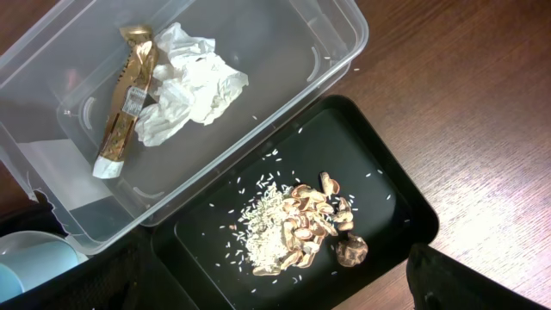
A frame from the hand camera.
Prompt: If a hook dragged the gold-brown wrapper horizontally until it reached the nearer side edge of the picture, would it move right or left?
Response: left

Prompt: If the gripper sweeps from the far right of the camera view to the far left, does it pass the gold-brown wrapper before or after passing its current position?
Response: after

